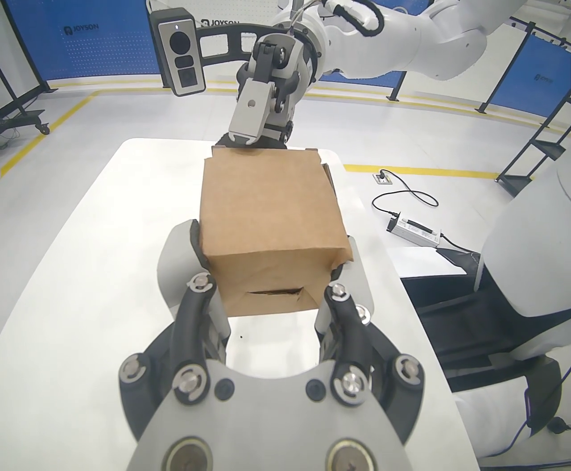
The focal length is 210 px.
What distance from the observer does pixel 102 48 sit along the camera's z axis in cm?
209.9

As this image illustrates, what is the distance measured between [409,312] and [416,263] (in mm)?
450

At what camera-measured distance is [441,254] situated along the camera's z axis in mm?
736

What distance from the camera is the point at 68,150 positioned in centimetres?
156.6

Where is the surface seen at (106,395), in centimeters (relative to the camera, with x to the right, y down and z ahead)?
(-18.7, 17.6, 22.4)

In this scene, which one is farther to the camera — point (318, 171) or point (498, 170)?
point (498, 170)

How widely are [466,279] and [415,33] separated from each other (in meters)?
0.710

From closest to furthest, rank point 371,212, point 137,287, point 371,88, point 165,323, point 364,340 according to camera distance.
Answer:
point 364,340 < point 165,323 < point 137,287 < point 371,212 < point 371,88

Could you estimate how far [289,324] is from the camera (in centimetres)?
29.8

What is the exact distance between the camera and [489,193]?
1577 millimetres

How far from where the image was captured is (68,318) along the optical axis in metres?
0.271

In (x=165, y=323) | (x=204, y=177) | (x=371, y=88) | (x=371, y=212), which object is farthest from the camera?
(x=371, y=88)

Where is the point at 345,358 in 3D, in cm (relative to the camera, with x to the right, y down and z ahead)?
(2.3, 3.7, 6.5)

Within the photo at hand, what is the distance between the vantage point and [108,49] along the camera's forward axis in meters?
2.112

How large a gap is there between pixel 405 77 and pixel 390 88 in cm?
21.2

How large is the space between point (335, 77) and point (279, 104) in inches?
122.58

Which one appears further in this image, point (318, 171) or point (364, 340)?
point (318, 171)

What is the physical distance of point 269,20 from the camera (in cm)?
202.6

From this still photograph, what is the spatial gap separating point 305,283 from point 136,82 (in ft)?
11.154

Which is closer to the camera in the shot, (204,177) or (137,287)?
(204,177)

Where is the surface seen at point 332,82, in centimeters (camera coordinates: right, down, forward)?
(73.8, -195.6, 258.1)

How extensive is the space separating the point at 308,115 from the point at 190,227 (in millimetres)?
2520

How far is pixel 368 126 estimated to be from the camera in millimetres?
2139
